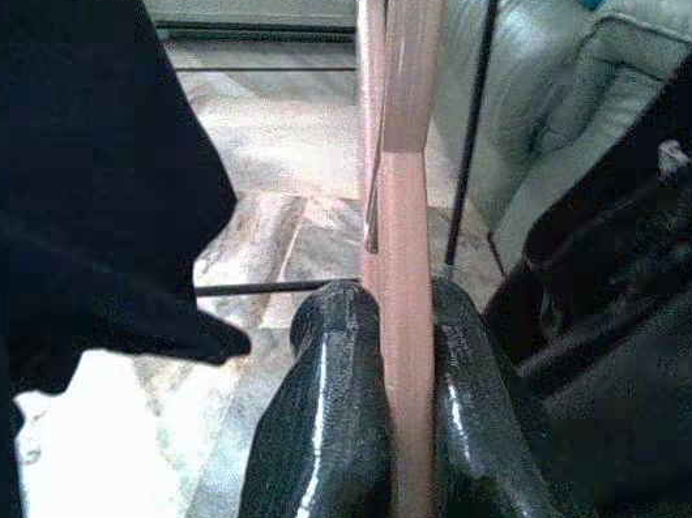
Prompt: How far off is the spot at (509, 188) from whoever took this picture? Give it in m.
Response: about 0.899 m

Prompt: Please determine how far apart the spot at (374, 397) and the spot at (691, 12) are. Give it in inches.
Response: about 25.5 in

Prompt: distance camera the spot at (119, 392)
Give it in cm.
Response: about 78.9 cm

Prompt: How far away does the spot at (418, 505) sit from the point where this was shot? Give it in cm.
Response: about 6.3 cm

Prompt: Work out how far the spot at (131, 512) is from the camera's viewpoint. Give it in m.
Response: about 0.691 m

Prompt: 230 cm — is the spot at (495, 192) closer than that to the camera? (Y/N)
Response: Y

